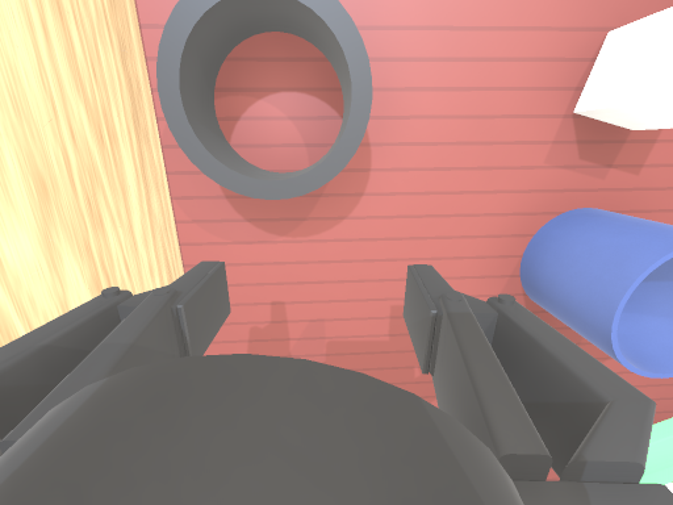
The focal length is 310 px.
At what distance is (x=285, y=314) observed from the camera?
0.229 metres

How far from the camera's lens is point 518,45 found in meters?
0.181

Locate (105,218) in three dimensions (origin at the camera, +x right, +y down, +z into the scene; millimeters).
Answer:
(-347, -50, 468)

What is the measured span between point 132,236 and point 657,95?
2.082 ft

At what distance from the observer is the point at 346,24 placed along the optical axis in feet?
0.434

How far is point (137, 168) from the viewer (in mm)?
552

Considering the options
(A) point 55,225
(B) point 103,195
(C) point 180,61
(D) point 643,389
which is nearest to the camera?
(C) point 180,61

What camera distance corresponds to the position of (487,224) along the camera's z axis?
215mm

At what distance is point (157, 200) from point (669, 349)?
71.8cm

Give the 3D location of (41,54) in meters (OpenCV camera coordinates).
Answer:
(-0.347, -0.233, 0.366)

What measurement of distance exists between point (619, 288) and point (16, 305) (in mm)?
509

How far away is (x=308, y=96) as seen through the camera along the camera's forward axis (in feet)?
0.602

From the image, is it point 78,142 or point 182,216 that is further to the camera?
point 78,142

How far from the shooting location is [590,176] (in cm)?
20.8

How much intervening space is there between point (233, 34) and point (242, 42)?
0.047 feet

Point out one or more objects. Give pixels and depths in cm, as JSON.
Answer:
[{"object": "block", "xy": [634, 76], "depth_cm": 15.9}, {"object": "mug", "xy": [600, 279], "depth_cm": 16.4}]

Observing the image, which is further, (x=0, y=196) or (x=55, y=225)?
(x=55, y=225)

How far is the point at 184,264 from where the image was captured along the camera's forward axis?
0.213 meters
